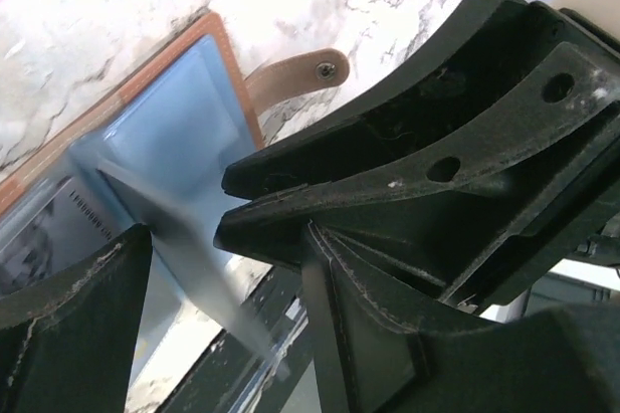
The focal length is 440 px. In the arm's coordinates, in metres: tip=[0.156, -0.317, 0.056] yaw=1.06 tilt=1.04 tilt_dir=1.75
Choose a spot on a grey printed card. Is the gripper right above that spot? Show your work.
Grey printed card: at (25, 257)
Where the gripper would land: (226, 233)
Error right in the image ≈ -0.048 m
Error up in the image ≈ -0.004 m
Image right, in the arm's axes = (cos(yaw), sin(yaw)) = (cos(1.06), sin(1.06)) = (0.489, 0.872)
Image up, in the arm's axes = (-sin(yaw), cos(yaw)) = (-0.872, 0.489)
Move = error right × image right + error up × image up = -0.048 × (0.489, 0.872) + (-0.004) × (-0.872, 0.489) = (-0.020, -0.044) m
Target = tip + move = (0.156, -0.317) + (-0.020, -0.044) = (0.136, -0.361) m
Length of the move = √((-0.020)² + (-0.044)²) = 0.048 m
Lined up (within 0.02 m)? 0.048 ≥ 0.02, so no
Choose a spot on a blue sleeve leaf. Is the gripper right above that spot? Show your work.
Blue sleeve leaf: at (165, 209)
Where the gripper would land: (226, 233)
Error right in the image ≈ -0.016 m
Error up in the image ≈ 0.010 m
Image right, in the arm's axes = (cos(yaw), sin(yaw)) = (cos(1.06), sin(1.06)) = (0.489, 0.872)
Image up, in the arm's axes = (-sin(yaw), cos(yaw)) = (-0.872, 0.489)
Move = error right × image right + error up × image up = -0.016 × (0.489, 0.872) + 0.010 × (-0.872, 0.489) = (-0.017, -0.009) m
Target = tip + move = (0.156, -0.317) + (-0.017, -0.009) = (0.139, -0.326) m
Length of the move = √((-0.017)² + (-0.009)²) = 0.019 m
Lined up (within 0.02 m)? 0.019 < 0.02, so yes
